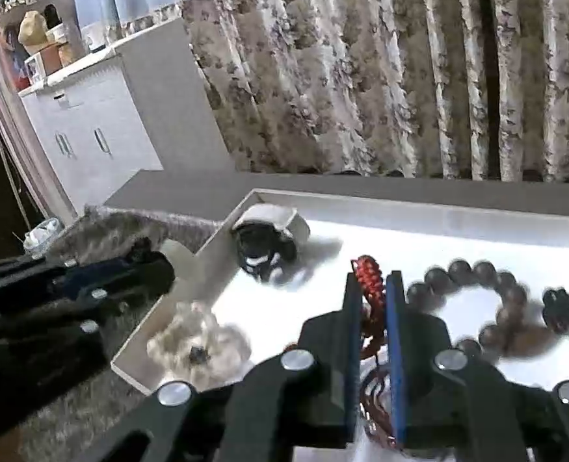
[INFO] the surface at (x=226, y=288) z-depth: 37.9 cm
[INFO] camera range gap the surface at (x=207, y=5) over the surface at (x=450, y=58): 30.9 cm
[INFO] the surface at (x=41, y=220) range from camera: 211.4 cm
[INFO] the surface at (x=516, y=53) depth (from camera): 104.5 cm
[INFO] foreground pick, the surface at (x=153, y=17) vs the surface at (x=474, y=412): the surface at (x=474, y=412)
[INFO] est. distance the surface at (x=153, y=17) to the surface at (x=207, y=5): 28.9 cm
